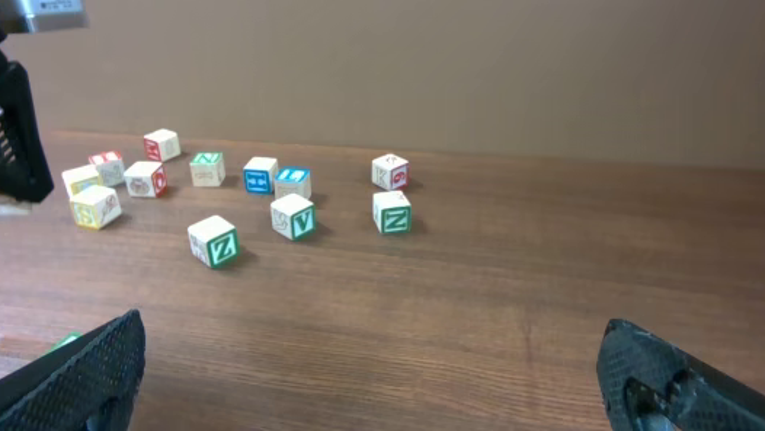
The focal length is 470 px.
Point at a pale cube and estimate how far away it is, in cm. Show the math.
Location: (213, 233)
Edge pixels: (192, 251), (235, 231)
Span in the image = sqrt((235 - 192)^2 + (251 - 231)^2) = 47 px
Actual span: about 4.2 cm
Distance from the camera = focal length * actual span / span in the image = 470 * 4.2 / 47 = 42.0 cm
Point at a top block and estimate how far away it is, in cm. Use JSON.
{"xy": [387, 168], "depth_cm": 52.5}
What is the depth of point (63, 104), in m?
0.682
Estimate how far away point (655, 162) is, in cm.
60.6
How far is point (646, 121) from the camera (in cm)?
58.4
